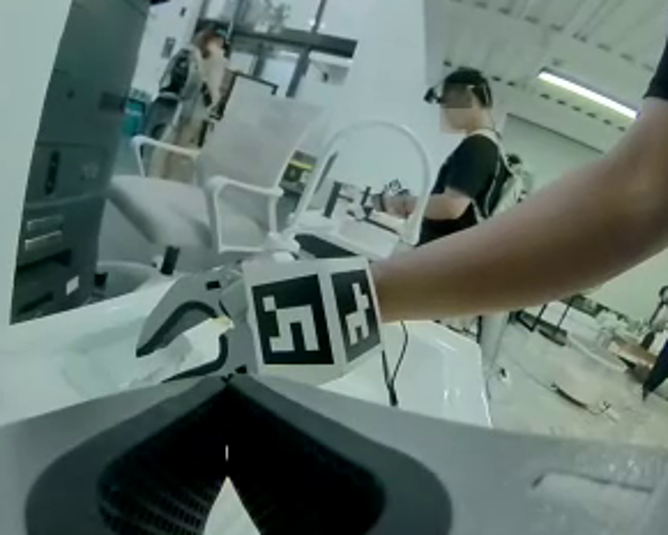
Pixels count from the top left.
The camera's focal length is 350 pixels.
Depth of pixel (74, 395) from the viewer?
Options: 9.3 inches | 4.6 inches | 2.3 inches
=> 9.3 inches
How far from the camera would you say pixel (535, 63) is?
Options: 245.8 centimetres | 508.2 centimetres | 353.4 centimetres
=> 353.4 centimetres
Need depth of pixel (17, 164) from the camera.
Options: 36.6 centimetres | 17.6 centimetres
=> 17.6 centimetres
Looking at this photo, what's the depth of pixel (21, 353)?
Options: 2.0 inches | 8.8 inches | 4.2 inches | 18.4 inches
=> 8.8 inches
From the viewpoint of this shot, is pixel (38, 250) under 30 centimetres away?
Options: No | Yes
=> No
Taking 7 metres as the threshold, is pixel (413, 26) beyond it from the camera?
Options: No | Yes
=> No
